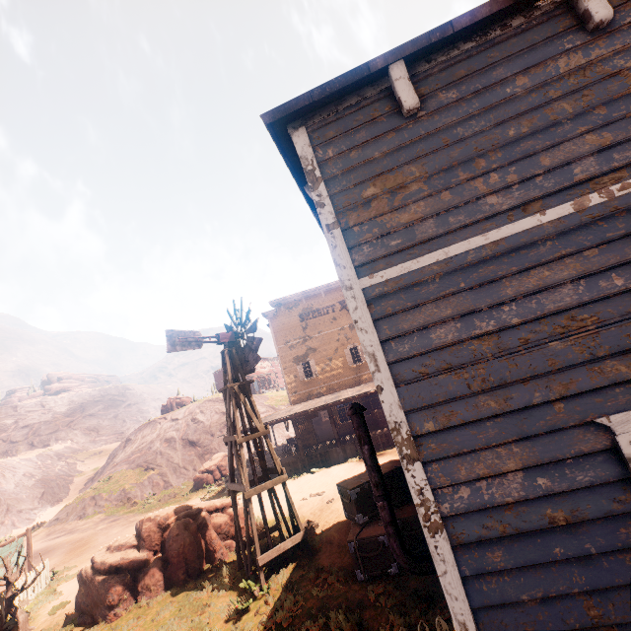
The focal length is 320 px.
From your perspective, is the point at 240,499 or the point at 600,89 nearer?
the point at 600,89

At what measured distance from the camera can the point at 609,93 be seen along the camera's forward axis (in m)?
2.82

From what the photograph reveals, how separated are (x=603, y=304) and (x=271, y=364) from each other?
2440 inches

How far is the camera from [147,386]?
75562 millimetres

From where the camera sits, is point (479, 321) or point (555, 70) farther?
point (555, 70)

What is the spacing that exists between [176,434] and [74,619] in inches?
1121

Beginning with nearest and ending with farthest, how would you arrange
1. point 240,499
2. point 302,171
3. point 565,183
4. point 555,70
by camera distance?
point 565,183 → point 555,70 → point 302,171 → point 240,499

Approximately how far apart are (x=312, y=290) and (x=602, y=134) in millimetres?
23828

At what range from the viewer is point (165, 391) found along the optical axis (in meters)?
77.6

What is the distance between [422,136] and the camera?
3207 mm

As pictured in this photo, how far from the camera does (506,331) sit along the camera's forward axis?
271 cm

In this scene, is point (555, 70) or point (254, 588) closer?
point (555, 70)

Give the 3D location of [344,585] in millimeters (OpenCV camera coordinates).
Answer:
(672, 6227, 7285)

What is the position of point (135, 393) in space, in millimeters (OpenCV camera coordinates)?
(-40385, 17592, 70812)

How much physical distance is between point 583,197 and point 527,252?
25.4 inches

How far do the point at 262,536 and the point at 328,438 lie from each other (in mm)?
15695

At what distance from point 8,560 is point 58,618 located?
2.44 metres

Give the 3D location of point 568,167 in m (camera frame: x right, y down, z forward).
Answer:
(2.25, -1.32, 2.81)

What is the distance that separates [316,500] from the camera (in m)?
14.0

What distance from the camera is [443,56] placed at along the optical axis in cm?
327

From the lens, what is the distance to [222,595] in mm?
8414

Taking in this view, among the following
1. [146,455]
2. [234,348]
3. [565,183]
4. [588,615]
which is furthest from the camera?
[146,455]

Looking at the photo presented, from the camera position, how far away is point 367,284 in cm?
306
